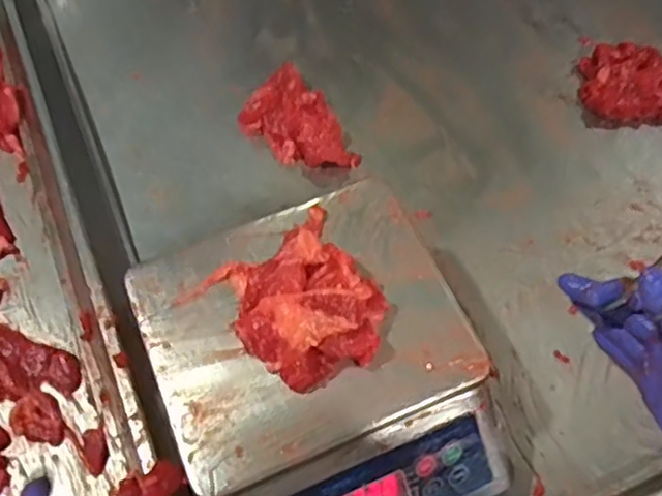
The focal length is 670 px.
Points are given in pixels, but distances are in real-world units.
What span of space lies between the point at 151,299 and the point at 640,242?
0.469 meters

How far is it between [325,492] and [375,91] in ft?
1.470

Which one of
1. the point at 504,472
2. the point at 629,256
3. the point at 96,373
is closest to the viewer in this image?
the point at 504,472

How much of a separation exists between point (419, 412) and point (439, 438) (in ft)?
0.097

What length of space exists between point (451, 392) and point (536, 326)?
0.185 metres

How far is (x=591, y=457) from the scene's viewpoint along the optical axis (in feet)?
1.865

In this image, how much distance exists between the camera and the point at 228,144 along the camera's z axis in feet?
2.406

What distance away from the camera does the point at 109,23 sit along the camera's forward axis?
82.1cm

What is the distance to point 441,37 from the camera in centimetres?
78.8

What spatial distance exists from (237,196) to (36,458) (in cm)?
30.5

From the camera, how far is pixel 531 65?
0.772 meters

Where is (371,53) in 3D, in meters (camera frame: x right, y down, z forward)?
(0.048, -0.227, 0.785)

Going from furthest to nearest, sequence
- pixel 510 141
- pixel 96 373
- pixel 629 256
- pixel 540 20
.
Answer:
pixel 540 20 > pixel 510 141 > pixel 629 256 > pixel 96 373

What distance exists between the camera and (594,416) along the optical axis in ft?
1.914

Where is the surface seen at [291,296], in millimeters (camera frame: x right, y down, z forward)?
(-28, 33, 467)

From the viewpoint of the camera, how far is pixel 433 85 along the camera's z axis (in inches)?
29.81

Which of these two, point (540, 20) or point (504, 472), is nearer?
point (504, 472)

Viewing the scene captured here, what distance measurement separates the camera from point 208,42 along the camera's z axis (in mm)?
807

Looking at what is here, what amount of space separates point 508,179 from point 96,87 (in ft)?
1.558

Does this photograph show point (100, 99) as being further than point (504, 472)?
Yes

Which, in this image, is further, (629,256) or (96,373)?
(629,256)

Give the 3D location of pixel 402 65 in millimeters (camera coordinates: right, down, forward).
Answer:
(82, -209, 772)

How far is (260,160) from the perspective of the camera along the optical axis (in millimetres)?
718
